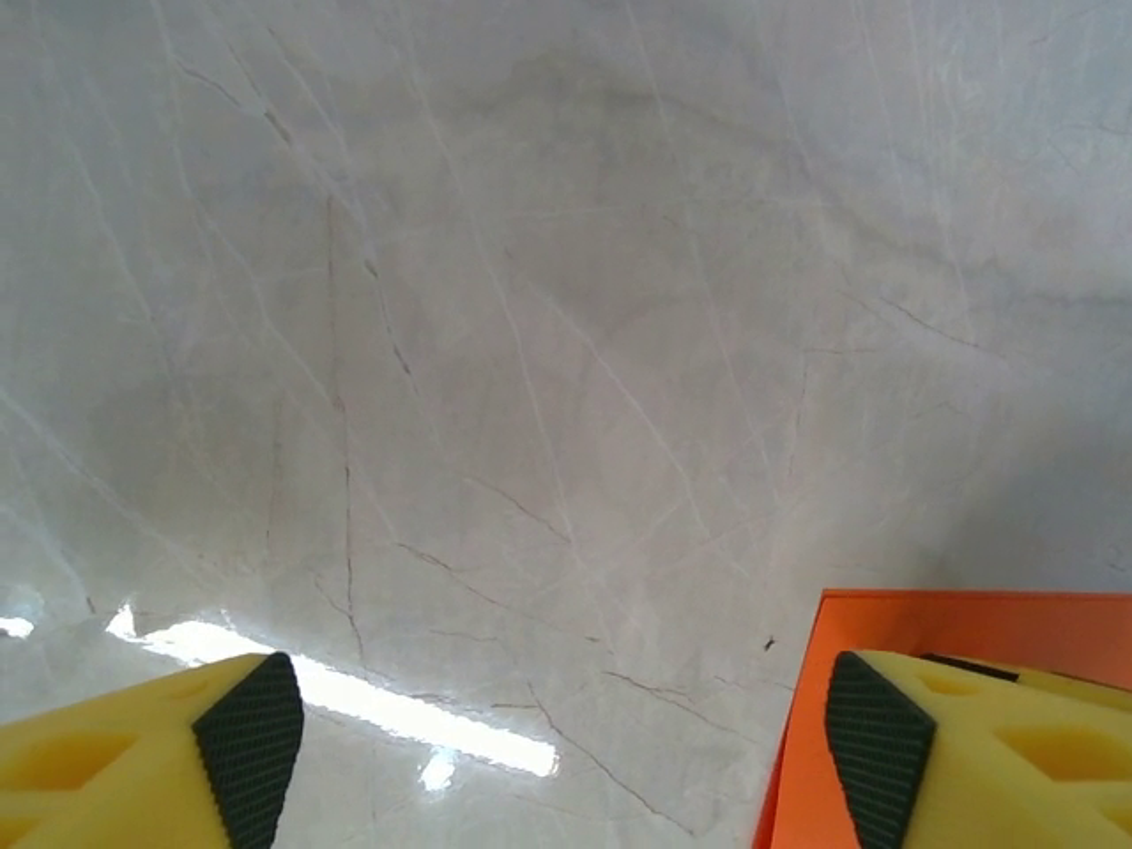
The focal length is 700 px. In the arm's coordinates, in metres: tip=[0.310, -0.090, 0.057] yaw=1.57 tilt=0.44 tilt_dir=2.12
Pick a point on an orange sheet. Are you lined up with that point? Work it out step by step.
Orange sheet: at (1058, 632)
Where the gripper would land: (480, 570)
Gap right in the image ≈ 0.162 m
Gap up in the image ≈ -0.045 m
Image right, in the arm's axes = (cos(yaw), sin(yaw)) = (cos(1.57), sin(1.57)) = (0.001, 1.000)
Image up, in the arm's axes = (-sin(yaw), cos(yaw)) = (-1.000, 0.001)
Move = gap right × image right + gap up × image up = 0.162 × (0.001, 1.000) + (-0.045) × (-1.000, 0.001) = (0.045, 0.162) m
Target = tip + move = (0.310, -0.090) + (0.045, 0.162) = (0.355, 0.072) m
Length of the move = √(0.045² + 0.162²) = 0.168 m
Lined up (within 0.02 m)? 0.168 ≥ 0.02, so no
